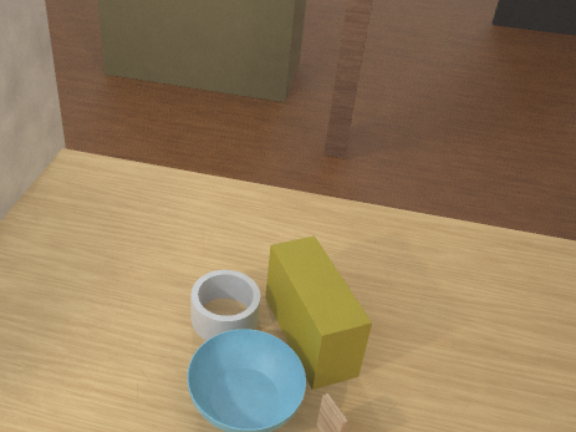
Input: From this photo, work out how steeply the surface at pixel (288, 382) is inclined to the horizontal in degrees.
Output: 46°
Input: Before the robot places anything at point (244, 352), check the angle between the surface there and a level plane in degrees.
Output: 48°
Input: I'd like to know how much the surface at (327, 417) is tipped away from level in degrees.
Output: 90°
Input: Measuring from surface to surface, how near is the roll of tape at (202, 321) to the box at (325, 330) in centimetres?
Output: 2.1 cm
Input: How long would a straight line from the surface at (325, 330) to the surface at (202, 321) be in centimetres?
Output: 17.9 cm
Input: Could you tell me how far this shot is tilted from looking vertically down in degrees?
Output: 50°
